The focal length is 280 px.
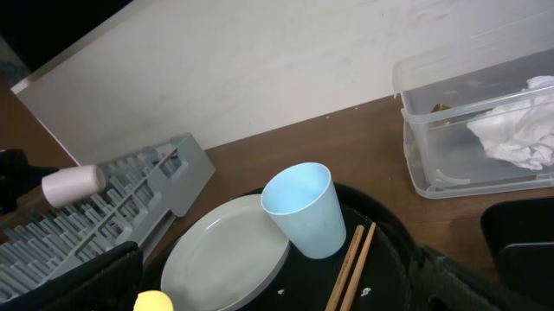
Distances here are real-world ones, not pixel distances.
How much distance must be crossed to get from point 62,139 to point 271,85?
76.8 cm

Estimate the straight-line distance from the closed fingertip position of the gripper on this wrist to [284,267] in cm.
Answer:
24.1

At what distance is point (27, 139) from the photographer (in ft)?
2.864

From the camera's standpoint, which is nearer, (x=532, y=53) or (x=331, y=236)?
(x=331, y=236)

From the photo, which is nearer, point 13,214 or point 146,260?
point 146,260

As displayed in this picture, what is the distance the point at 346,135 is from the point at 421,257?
1.447 feet

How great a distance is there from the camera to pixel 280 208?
1.025 feet

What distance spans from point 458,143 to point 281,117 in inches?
16.94

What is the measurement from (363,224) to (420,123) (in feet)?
0.413

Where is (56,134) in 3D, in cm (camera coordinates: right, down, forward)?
(-72.2, -6.7, 92.2)

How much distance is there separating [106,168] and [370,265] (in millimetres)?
705

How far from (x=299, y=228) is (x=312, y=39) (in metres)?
0.411

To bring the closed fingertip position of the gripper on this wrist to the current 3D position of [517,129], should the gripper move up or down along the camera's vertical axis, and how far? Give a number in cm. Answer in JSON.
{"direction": "up", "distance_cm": 5.8}

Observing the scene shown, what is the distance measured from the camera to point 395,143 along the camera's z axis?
42.7cm

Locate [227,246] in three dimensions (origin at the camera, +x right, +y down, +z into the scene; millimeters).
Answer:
(-66, 128, 390)

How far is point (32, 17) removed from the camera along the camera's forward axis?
726mm

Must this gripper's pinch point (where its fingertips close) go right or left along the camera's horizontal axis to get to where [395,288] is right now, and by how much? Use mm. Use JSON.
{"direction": "right", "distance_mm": 105}

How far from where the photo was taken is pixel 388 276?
25.4 centimetres

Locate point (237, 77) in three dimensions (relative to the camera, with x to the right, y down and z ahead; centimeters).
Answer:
(-8.4, -17.6, 63.8)

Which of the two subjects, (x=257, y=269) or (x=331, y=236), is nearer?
(x=331, y=236)

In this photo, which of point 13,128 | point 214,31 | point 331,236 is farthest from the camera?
point 13,128

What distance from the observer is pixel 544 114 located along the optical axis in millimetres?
241

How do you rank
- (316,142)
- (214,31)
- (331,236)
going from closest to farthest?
1. (331,236)
2. (316,142)
3. (214,31)

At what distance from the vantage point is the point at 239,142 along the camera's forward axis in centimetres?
72.2

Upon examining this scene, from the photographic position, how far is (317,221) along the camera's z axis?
0.266 m

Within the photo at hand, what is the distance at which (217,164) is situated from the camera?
2.160 feet

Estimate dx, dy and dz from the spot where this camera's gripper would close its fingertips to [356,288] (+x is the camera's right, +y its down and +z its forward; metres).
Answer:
(0.075, 0.088, 0.161)
